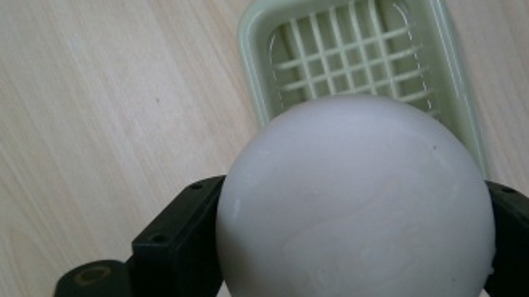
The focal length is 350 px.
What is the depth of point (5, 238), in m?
0.18
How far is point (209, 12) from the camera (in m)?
0.17
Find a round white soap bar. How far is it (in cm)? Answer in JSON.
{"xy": [356, 220], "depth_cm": 7.0}
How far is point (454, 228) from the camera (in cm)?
7.3
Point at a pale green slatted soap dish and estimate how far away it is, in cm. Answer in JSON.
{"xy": [341, 36], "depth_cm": 16.0}
